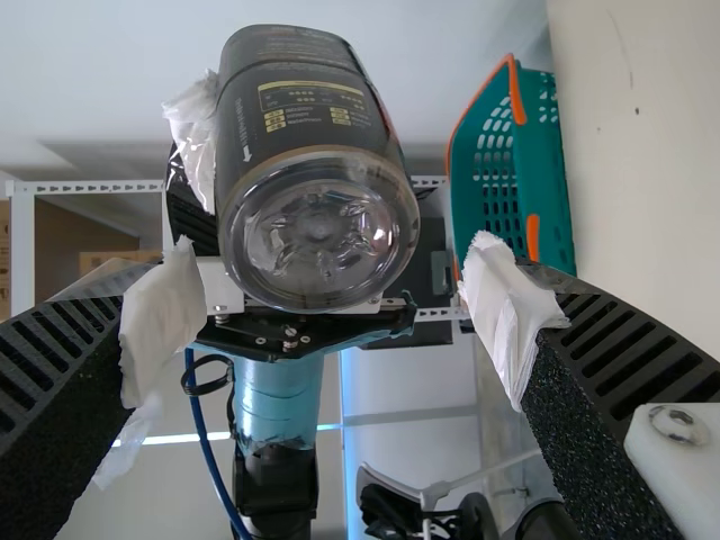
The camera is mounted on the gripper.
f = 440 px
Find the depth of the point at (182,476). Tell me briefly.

The z-distance from the camera to the point at (182,476) is 222.4 cm.

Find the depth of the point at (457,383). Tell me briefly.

The z-distance from the camera to the point at (457,383) is 256.3 cm.

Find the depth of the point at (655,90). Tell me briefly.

The z-distance from the camera to the point at (655,90) is 43.1 cm.

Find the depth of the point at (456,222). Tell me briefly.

The z-distance from the camera to the point at (456,222) is 80.6 cm.

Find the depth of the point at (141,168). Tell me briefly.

The z-distance from the camera to the point at (141,168) is 128.0 cm.

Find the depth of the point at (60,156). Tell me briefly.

The z-distance from the camera to the point at (60,156) is 115.8 cm.

